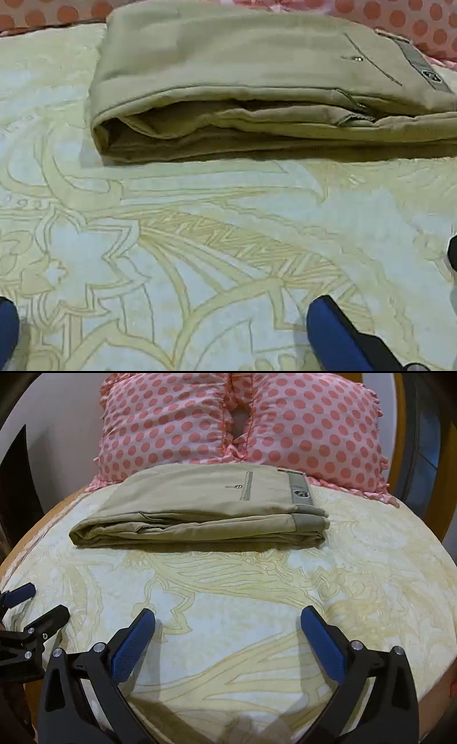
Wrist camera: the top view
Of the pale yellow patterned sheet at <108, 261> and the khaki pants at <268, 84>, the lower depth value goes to the pale yellow patterned sheet.
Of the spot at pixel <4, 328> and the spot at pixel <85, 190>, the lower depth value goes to the spot at pixel <4, 328>.
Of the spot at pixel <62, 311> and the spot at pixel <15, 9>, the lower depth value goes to the spot at pixel <62, 311>.
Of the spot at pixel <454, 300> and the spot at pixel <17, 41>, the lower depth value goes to the spot at pixel <454, 300>.
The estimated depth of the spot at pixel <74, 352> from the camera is 9.5 cm.
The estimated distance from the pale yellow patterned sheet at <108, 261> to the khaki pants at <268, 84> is 11.6 cm.
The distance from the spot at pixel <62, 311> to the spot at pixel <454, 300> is 16.5 cm.
